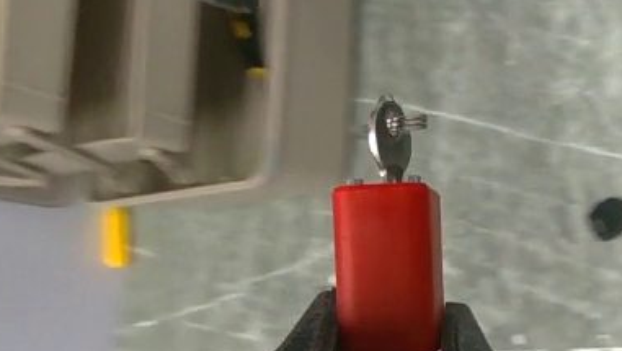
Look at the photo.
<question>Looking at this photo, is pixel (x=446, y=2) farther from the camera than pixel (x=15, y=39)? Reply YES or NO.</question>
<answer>YES.</answer>
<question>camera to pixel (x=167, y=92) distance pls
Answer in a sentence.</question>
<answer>The estimated depth of pixel (x=167, y=92) from the camera is 51.7 cm.</answer>
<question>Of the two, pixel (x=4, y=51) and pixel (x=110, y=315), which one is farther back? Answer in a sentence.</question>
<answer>Measured from the camera, the farther of pixel (x=4, y=51) and pixel (x=110, y=315) is pixel (x=110, y=315).</answer>
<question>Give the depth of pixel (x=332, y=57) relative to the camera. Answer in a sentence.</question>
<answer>Pixel (x=332, y=57) is at a depth of 58.0 cm.</answer>
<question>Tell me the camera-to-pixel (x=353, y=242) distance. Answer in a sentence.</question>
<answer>Along the camera's viewing axis, pixel (x=353, y=242) is 12.0 cm out.</answer>
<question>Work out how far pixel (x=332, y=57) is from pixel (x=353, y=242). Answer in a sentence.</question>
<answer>As the crow flies, pixel (x=332, y=57) to pixel (x=353, y=242) is 47.2 cm.</answer>
